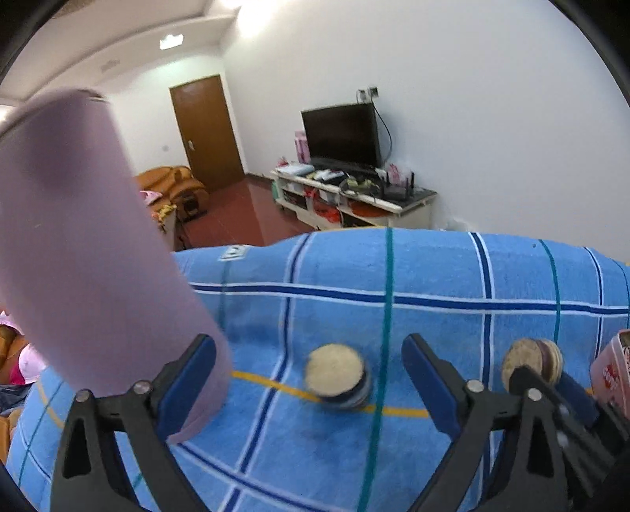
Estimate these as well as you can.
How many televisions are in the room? One
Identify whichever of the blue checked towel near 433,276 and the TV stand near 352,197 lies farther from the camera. TV stand
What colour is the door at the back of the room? Brown
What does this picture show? A gripper's dark jaws are over a blue checked cloth with a pale purple cylindrical object and small round items on it, in a living room with a television and a brown sofa behind.
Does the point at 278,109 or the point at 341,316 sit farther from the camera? point at 278,109
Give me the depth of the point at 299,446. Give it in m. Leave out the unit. 0.12
